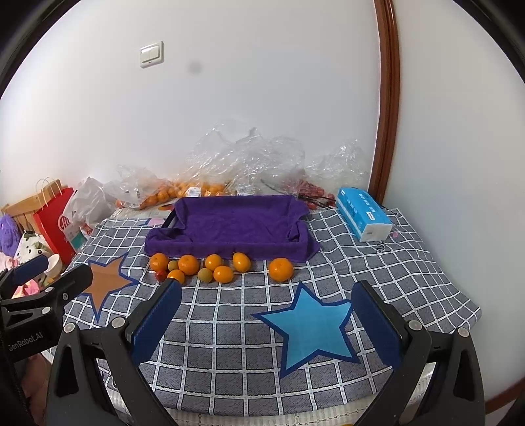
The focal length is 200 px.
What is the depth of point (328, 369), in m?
0.21
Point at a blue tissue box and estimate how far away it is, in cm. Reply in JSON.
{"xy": [365, 218], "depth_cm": 40.9}
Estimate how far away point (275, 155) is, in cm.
49.3
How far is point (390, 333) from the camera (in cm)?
6.2
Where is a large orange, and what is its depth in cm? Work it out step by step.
Location: (279, 268)
Endpoints: (268, 270), (293, 269)
Size in the image = sqrt((293 - 268)**2 + (270 - 269)**2) = 25 px
Real size ~ 4.2 cm
Depth = focal length * real size / size in the image = 200 * 4.2 / 25 = 33.6 cm
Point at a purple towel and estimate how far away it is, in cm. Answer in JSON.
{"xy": [261, 226], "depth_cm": 47.7}
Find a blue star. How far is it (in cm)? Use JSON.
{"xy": [310, 326], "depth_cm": 27.0}
